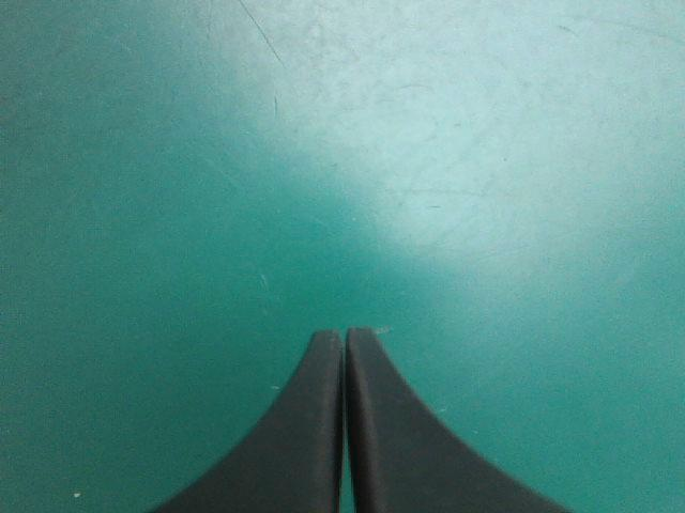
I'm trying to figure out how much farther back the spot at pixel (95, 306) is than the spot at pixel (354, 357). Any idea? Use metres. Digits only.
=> 0.109
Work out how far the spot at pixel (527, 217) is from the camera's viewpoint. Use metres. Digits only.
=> 0.205
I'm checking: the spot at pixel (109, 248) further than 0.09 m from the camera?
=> yep
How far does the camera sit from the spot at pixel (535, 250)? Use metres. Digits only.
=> 0.206
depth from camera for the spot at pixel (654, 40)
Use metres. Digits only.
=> 0.199
